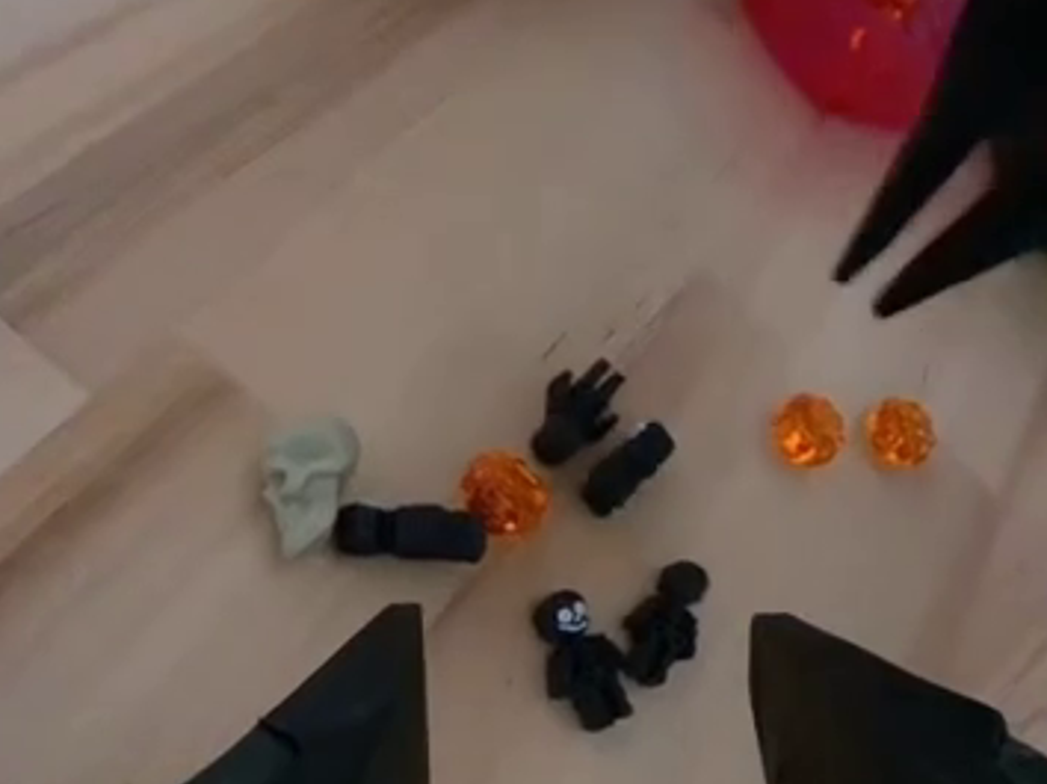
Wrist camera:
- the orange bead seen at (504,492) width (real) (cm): 2.2
